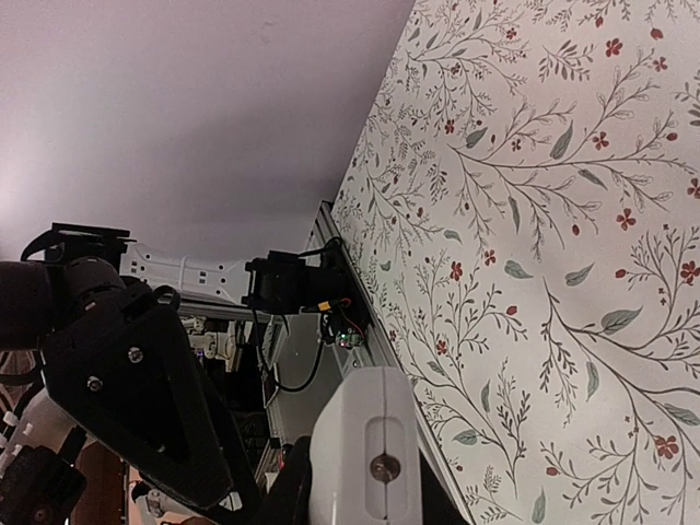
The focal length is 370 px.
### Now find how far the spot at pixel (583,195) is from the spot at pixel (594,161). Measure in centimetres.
2.7 cm

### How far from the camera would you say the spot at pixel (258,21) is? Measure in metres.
0.501 m

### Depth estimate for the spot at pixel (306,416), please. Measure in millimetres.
663 mm

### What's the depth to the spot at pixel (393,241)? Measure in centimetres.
47.0 cm

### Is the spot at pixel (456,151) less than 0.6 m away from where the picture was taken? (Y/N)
Y

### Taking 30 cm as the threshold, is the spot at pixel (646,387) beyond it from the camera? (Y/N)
N

